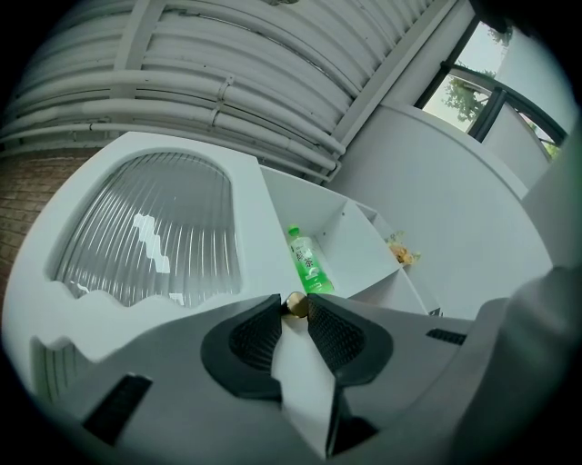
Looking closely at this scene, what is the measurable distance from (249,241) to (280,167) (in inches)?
43.46

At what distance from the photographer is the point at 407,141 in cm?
75.0

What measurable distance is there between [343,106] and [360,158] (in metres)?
0.587

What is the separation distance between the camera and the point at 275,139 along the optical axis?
798 millimetres

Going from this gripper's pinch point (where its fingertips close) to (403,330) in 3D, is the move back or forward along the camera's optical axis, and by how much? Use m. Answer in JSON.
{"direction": "back", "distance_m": 0.068}

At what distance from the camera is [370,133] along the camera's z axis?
1001 millimetres

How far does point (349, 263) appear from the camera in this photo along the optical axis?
50.6cm

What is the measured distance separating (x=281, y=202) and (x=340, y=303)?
0.375 metres

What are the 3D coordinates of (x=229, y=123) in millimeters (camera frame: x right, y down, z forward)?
(-356, -612, 630)

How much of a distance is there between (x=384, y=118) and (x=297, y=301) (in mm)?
1534

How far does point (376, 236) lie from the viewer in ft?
1.426

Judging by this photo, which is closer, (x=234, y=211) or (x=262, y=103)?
(x=234, y=211)

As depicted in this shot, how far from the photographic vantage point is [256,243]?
0.466ft

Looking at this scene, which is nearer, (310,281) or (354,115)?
(310,281)

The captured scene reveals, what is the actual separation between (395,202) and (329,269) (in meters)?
0.763

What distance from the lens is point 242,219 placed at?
0.152 meters

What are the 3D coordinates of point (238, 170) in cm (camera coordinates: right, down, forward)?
(-9.2, -10.4, 22.0)

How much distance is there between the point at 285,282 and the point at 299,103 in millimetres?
1444

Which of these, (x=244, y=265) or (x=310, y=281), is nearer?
(x=244, y=265)

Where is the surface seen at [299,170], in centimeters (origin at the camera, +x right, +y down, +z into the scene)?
(6.5, -49.6, 108.9)

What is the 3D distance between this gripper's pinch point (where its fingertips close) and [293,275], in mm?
26

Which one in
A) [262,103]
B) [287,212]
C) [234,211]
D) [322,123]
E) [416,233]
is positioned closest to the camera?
[234,211]

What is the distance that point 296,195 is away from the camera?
1.390 feet

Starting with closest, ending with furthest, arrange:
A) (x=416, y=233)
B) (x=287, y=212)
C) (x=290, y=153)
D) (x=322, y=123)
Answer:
(x=287, y=212), (x=416, y=233), (x=290, y=153), (x=322, y=123)

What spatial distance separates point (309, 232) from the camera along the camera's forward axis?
0.611m

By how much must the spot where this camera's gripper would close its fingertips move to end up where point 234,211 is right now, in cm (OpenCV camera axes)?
(-7.4, -7.5, 4.1)

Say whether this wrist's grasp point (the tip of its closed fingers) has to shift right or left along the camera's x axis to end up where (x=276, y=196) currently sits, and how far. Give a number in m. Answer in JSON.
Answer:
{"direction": "left", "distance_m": 0.052}
